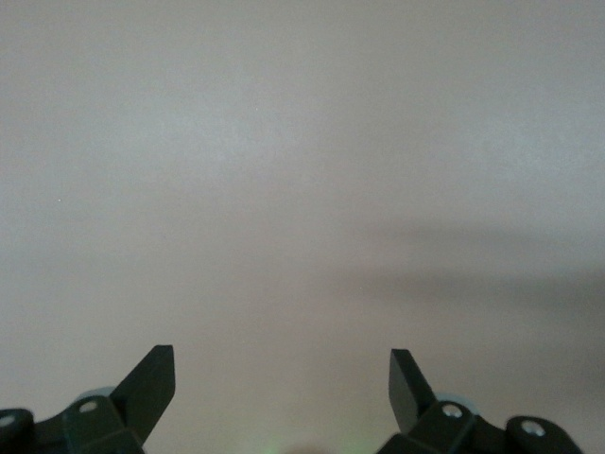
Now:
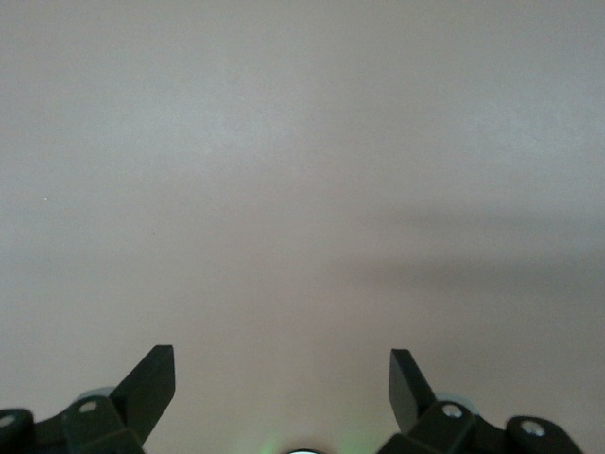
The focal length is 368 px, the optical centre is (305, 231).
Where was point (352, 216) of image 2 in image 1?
[359, 225]
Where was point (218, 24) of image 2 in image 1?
[236, 35]
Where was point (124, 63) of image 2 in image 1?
[142, 70]
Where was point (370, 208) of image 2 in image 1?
[377, 218]
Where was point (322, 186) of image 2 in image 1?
[331, 196]
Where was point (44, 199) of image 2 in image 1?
[58, 199]
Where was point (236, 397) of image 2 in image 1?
[239, 401]
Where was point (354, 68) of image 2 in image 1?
[365, 82]
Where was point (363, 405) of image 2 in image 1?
[364, 411]
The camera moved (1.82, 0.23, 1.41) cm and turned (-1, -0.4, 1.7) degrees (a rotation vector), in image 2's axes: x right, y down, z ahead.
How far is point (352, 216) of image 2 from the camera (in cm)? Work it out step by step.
Match in image 1: (359, 225)
Lens distortion: small
With the camera's turn undone = (359, 225) rotated by (1, 0.4, -1.7) degrees = (361, 217)
Disparity in x = 361 − 352 = 9 px, too small to triangulate
Estimated depth ≈ 60.9 cm
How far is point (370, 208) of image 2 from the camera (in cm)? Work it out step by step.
Match in image 1: (377, 218)
Lens distortion: small
With the camera's turn undone = (377, 218) rotated by (1, 0.4, -1.7) degrees = (379, 209)
Disparity in x = 379 − 370 = 9 px, too small to triangulate
Estimated depth ≈ 60.5 cm
